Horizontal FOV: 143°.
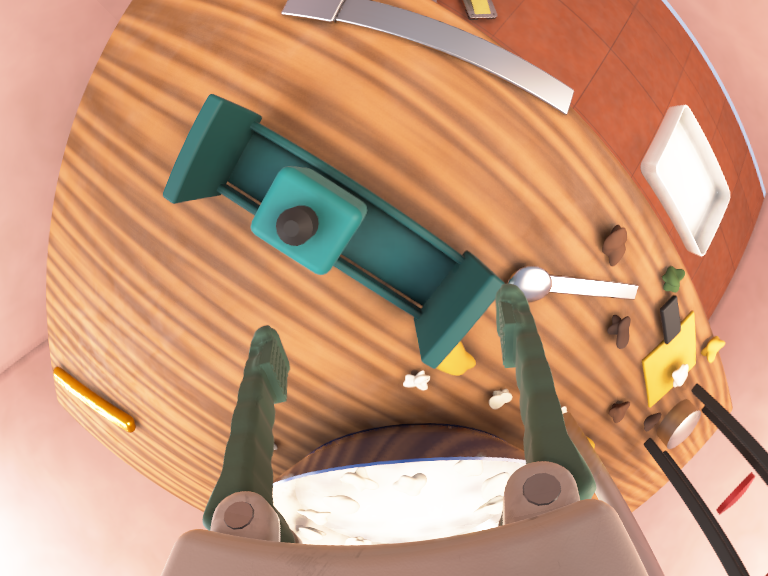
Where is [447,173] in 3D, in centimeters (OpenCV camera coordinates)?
(6.2, -11.2, 28.4)

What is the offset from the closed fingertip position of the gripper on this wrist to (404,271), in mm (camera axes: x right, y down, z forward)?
(18, -40, 125)

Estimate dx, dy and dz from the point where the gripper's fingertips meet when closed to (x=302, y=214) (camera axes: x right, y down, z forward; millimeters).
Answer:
(-51, -68, 2)

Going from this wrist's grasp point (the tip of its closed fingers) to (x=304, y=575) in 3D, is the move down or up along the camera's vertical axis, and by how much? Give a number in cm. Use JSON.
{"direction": "down", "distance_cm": 2.8}

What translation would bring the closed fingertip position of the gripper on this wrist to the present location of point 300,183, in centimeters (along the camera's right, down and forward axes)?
(-5.7, -9.3, 1.4)

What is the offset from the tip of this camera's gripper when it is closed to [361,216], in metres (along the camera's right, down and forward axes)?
(-0.017, -0.072, 0.027)

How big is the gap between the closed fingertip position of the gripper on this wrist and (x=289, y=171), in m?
0.121

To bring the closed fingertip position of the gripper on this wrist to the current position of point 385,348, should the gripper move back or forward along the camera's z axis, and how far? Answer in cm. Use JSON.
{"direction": "forward", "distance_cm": 17.6}

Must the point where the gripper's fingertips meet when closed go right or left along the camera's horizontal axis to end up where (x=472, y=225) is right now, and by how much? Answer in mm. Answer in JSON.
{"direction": "right", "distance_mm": 88}

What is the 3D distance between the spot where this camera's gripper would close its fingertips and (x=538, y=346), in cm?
8.7

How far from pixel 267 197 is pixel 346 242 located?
0.207ft

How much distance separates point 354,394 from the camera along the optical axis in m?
0.375

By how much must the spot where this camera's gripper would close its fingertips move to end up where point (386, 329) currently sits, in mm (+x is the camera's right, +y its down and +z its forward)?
(1, 22, 167)

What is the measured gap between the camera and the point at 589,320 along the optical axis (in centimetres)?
34.0

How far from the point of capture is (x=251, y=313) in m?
0.337

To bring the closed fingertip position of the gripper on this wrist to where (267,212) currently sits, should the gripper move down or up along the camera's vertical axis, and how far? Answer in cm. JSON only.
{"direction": "up", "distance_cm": 7.6}

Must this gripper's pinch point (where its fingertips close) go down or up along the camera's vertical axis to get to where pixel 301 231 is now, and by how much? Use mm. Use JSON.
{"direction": "up", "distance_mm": 58}

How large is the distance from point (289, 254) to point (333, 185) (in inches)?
2.62

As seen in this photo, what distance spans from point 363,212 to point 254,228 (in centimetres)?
7.8

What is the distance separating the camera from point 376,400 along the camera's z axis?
378mm
